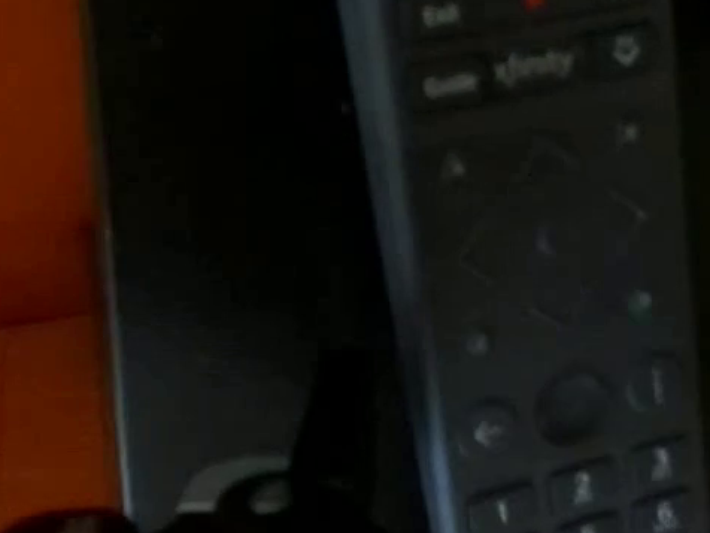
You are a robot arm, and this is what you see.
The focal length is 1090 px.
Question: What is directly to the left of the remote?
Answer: A dark, flat, smooth object is to the left of the remote.

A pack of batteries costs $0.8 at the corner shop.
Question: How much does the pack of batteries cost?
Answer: $0.8

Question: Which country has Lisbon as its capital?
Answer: Portugal

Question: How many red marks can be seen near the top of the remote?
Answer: There is one red mark near the top of the remote.

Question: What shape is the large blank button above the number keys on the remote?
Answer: Round

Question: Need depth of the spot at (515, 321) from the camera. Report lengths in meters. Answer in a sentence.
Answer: It's roughly 0.155m from the lens.

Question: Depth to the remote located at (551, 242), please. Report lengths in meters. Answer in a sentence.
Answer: It's 0.153m away.

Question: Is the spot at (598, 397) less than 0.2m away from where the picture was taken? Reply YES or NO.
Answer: YES

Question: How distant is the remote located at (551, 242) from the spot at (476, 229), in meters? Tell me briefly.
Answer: Looks like 0.012m.

